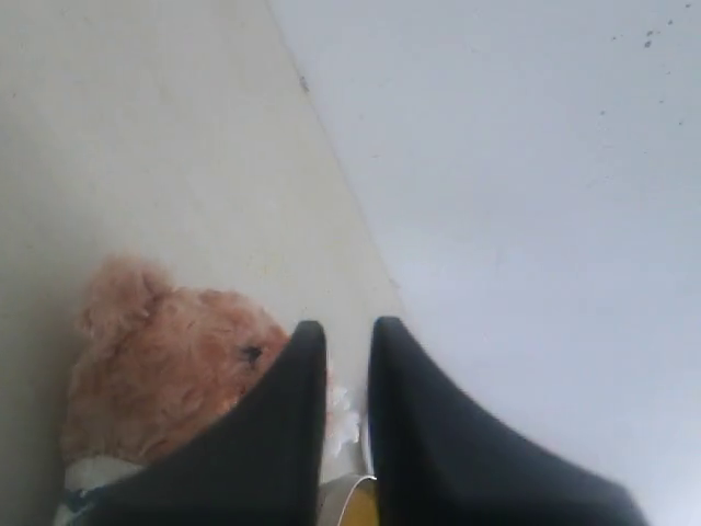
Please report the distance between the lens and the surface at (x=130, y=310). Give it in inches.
9.2 inches.
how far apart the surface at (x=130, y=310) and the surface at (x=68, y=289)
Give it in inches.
2.3 inches.
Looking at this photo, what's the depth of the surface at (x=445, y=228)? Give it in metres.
0.679 metres.
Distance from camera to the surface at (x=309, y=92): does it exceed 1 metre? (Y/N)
N.
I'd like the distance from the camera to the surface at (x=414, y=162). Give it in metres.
0.616 metres.
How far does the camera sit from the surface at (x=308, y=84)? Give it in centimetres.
57.7 centimetres.
